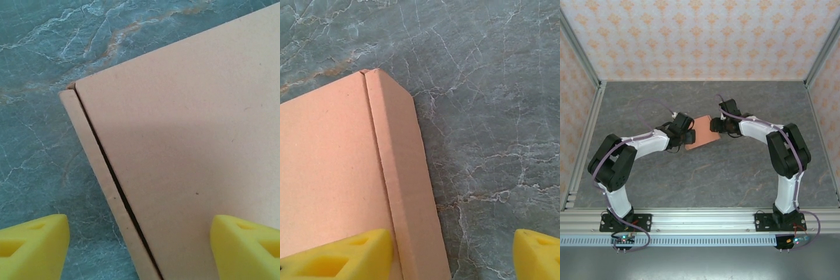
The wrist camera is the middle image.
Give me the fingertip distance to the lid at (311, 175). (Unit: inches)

Estimated at 2.6in.

